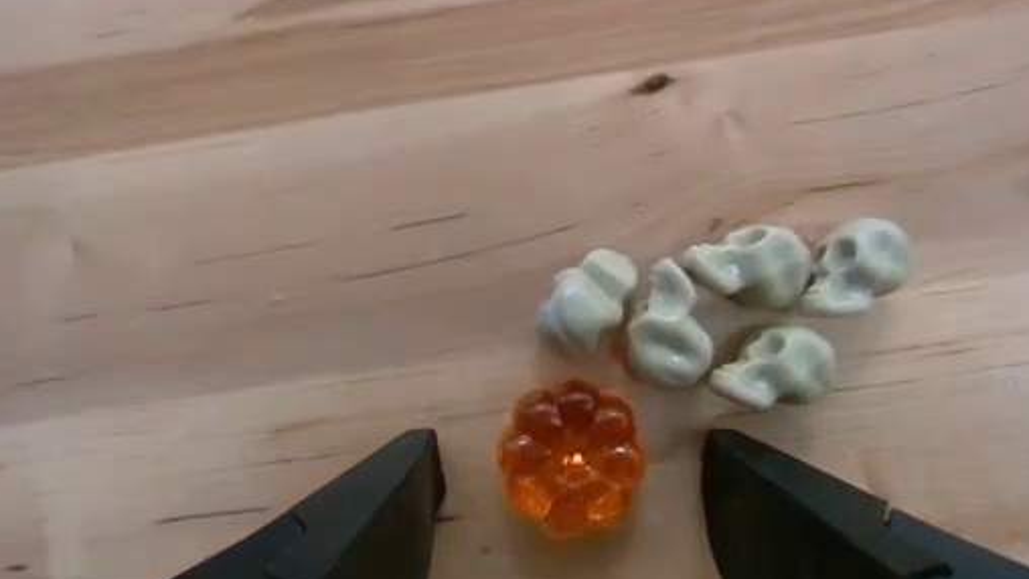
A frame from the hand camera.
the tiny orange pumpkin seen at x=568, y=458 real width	0.021 meters
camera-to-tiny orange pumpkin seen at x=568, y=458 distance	0.099 meters
